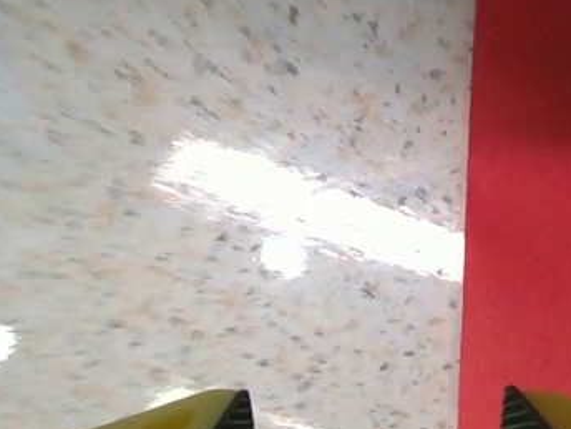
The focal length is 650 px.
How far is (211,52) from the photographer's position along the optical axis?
150 millimetres

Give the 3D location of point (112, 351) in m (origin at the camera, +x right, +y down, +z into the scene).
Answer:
(-0.050, 0.040, 0.200)

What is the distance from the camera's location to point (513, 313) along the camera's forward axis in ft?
0.492

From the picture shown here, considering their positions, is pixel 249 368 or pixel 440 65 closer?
pixel 440 65

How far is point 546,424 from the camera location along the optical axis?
0.244ft

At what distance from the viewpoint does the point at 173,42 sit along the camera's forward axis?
0.152 metres

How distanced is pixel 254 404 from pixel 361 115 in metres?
0.092

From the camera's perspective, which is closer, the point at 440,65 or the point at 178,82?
the point at 440,65

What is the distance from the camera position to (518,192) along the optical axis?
13.8 centimetres

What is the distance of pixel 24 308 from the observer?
0.205 m

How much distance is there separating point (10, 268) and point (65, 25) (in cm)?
7.7

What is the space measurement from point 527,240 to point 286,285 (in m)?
0.062

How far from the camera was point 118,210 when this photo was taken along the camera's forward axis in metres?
0.178

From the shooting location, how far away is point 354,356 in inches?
6.73

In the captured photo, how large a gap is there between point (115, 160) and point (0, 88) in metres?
0.035

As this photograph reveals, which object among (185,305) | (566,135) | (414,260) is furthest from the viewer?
(185,305)

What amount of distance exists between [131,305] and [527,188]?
113 mm

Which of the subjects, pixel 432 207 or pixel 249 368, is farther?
pixel 249 368

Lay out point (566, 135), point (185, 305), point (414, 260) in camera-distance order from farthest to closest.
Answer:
point (185, 305) > point (414, 260) > point (566, 135)

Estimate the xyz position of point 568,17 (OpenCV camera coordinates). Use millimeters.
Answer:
(55, -39, 120)

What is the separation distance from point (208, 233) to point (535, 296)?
8.2cm

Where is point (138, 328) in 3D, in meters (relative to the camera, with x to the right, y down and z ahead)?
(-0.041, 0.032, 0.193)

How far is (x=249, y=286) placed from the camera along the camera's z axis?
0.173 meters
